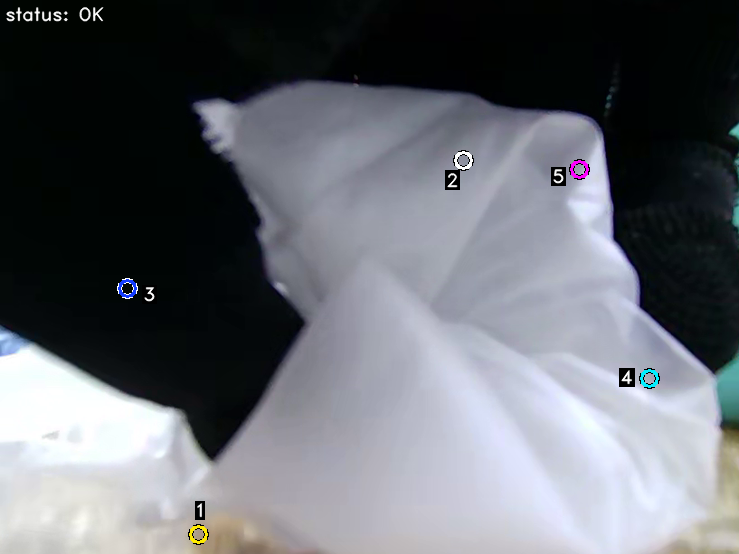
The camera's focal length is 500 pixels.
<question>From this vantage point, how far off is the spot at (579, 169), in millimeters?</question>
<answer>About 81 mm</answer>
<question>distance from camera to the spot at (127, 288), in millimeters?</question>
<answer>About 65 mm</answer>
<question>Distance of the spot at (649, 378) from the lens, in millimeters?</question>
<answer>About 79 mm</answer>
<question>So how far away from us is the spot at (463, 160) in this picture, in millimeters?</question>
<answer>About 85 mm</answer>
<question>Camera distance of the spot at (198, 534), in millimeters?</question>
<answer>About 127 mm</answer>
